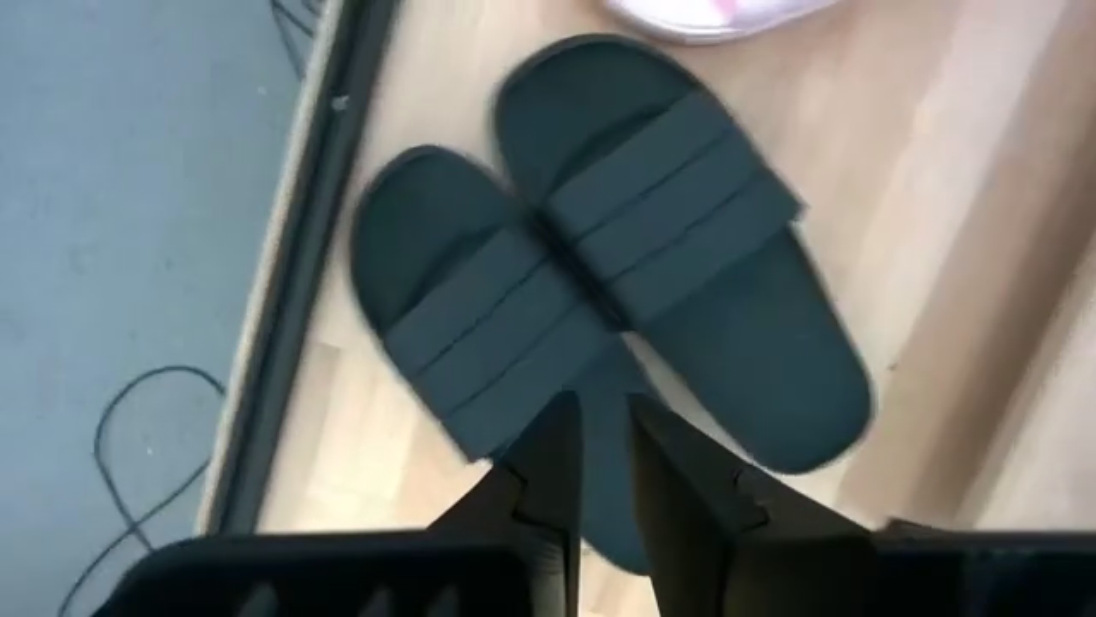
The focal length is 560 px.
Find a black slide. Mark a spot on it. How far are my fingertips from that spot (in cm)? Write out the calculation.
Where the fingertips would meet: at (603, 410), depth ~ 11.0 cm
Black slide: at (644, 177), depth ~ 22.0 cm
Forward = object depth - fingertip depth = 22.0 - 11.0 = 11.0 cm
Right of the fingertips ~ 2.7 cm
Down from the fingertips ~ -7.3 cm
Straight-line distance = sqrt(forward**2 + right**2 + down**2) = sqrt(11.0**2 + 2.7**2 + (-7.3)**2) = 13.5 cm
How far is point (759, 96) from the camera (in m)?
0.266
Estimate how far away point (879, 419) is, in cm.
30.6
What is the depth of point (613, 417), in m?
0.273
